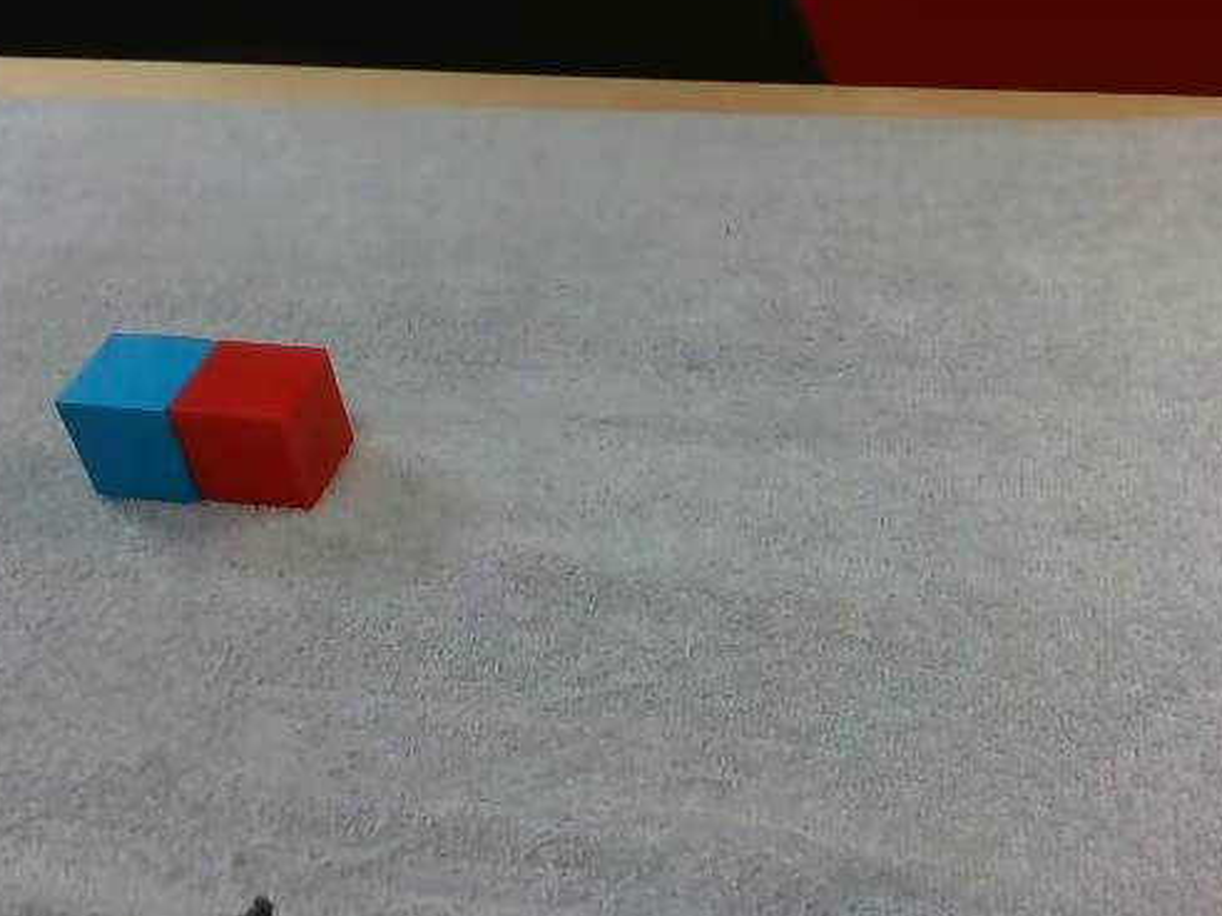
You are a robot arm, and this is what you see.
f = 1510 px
**If this photo were flipped top-to-bottom, on which side would the small red cube at pixel (262, 426) appear, right or left?**
left

**If you cut the photo in half but wanted to keep the small red cube at pixel (262, 426), which half would you throw away, right or left?**
right

